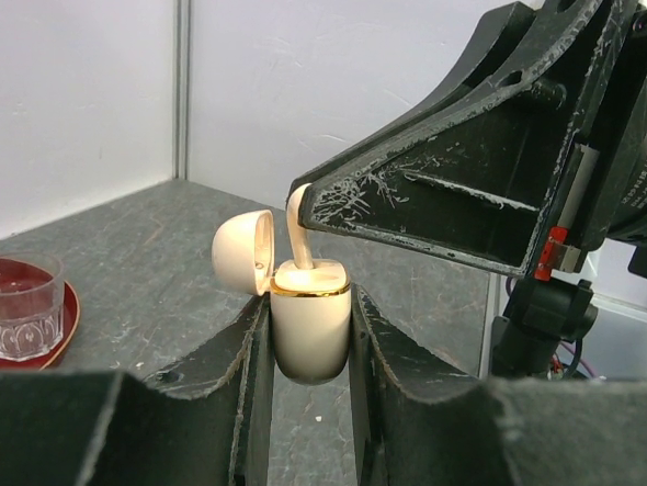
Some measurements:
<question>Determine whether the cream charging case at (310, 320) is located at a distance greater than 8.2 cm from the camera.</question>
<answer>Yes</answer>
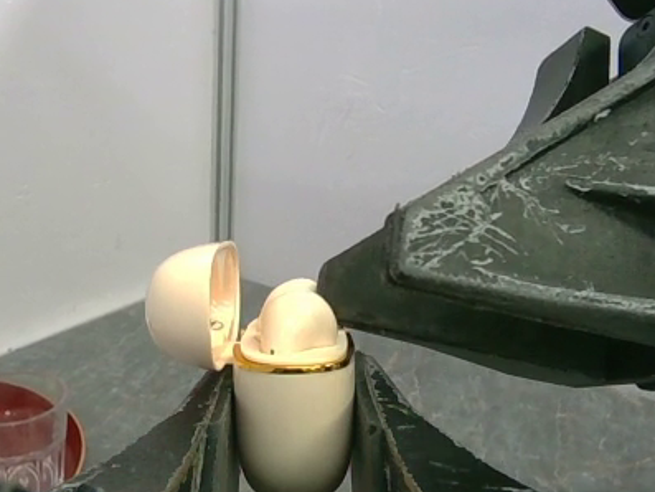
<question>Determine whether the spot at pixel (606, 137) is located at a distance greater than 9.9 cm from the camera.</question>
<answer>Yes</answer>
